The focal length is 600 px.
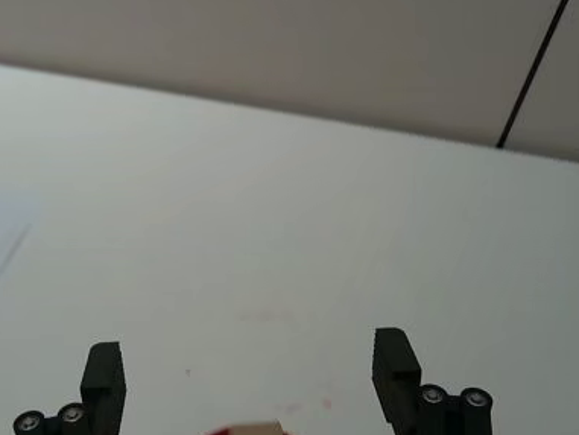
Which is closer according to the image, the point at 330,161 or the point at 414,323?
the point at 414,323

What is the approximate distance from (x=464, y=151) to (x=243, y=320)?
0.22 metres

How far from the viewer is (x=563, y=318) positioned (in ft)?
1.12

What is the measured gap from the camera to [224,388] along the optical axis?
278 mm

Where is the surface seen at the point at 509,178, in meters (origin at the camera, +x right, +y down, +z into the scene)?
(0.148, -0.027, 0.418)

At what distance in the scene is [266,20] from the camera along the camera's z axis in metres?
0.42

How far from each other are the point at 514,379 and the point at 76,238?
0.24 meters

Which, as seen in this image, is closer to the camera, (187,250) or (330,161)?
(187,250)

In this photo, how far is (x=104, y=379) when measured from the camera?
15.5cm

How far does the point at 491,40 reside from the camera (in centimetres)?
42.6

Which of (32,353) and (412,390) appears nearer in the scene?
(412,390)

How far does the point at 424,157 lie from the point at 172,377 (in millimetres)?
236

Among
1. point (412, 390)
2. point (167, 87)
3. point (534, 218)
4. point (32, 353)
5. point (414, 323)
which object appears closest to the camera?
point (412, 390)

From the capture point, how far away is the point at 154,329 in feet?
0.96

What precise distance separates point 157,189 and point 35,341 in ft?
0.39

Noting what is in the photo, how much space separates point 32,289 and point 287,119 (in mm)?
213

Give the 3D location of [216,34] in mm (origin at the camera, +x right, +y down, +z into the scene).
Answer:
(-54, -135, 433)

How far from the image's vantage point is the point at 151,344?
0.938 ft

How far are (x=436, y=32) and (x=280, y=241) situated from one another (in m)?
0.20

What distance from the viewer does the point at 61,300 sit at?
0.29 meters

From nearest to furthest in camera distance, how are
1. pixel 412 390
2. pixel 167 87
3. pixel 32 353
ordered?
1. pixel 412 390
2. pixel 32 353
3. pixel 167 87

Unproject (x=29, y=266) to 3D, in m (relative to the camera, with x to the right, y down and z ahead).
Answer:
(-0.136, 0.026, 0.303)

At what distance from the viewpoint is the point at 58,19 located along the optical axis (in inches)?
16.96
